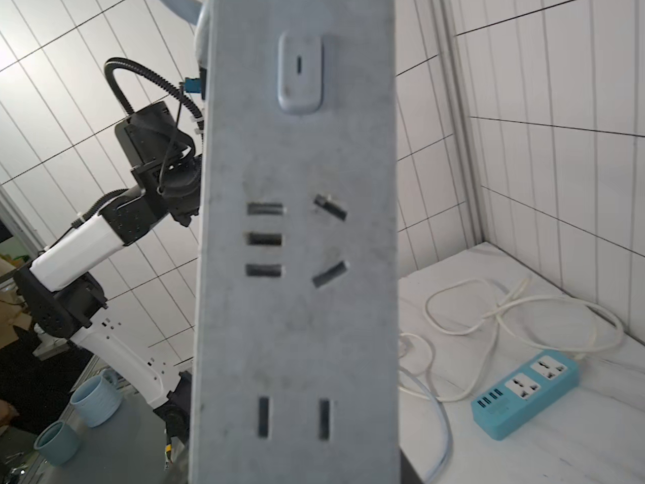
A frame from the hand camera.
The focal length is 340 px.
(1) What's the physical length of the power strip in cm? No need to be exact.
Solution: close to 17 cm
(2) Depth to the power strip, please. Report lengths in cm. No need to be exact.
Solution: 50 cm, roughly.
